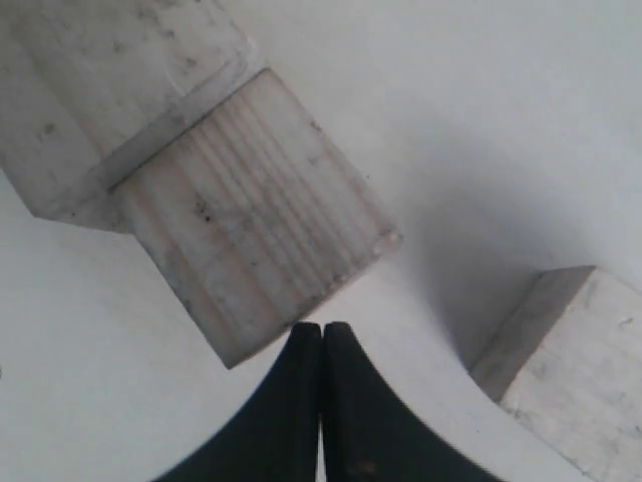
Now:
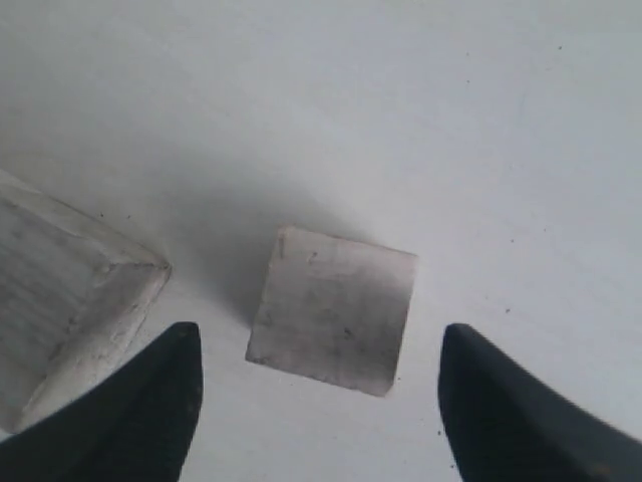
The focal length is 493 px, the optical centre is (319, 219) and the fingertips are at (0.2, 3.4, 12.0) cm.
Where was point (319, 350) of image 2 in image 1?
[592, 435]
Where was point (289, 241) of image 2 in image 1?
[602, 291]
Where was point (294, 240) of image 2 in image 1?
[608, 292]
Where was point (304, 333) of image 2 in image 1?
[581, 407]
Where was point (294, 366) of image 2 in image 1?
[554, 438]
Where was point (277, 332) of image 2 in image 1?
[548, 390]
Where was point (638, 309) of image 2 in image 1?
out of view
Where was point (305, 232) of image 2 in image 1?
[623, 287]
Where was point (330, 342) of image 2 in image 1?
[610, 432]
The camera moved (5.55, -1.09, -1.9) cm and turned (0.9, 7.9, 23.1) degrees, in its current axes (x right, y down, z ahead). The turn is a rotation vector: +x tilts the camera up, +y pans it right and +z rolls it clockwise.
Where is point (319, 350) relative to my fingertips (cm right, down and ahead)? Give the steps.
Same point in image 1: (592, 435)
Lens distortion: small
With the camera's turn undone = (592, 435) rotated by (-0.9, -7.9, -23.1) degrees = (570, 325)
Shift in x = 570 - 319 = 251 px
Pixels from centre = 570 - 319 = 251 px
Depth = (focal length · move right - pixels from centre · move ahead) / shift = (493 · 5.55 - 251 · (-1.9)) / 251 = (2736.15 - (-476.9)) / 251 = 3213.05 / 251 = 12.8 cm
Right of the camera = (x - centre x) · depth / focal length = (319 - 319) · 12.8 / 493 = 0.0 cm
Down from the camera = (y - centre y) · depth / focal length = (350 - 219) · 12.8 / 493 = 3.4 cm
Offset = (right, down, depth) - fingertips = (0.0, 3.4, 12.8) - (0.2, 3.4, 12.0) = (-0.2, 0.0, 0.8) cm
Between the fingers? maybe
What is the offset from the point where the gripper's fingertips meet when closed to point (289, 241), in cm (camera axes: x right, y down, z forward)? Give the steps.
Same point in image 1: (602, 291)
Lens distortion: small
With the camera's turn undone = (602, 291) rotated by (-0.9, -7.9, -23.1) degrees = (526, 197)
Shift in x = 526 - 289 = 237 px
Pixels from centre = 526 - 319 = 207 px
Depth = (focal length · move right - pixels from centre · move ahead) / shift = (493 · 5.55 - 207 · (-1.9)) / 237 = (2736.15 - (-393.3)) / 237 = 3129.45 / 237 = 13.2 cm
Right of the camera = (x - centre x) · depth / focal length = (289 - 319) · 13.2 / 493 = -0.8 cm
Down from the camera = (y - centre y) · depth / focal length = (241 - 219) · 13.2 / 493 = 0.6 cm
Offset = (right, down, depth) - fingertips = (-0.8, 0.6, 13.2) - (0.2, 3.4, 12.0) = (-1.0, -2.8, 1.2) cm
Between the fingers? no
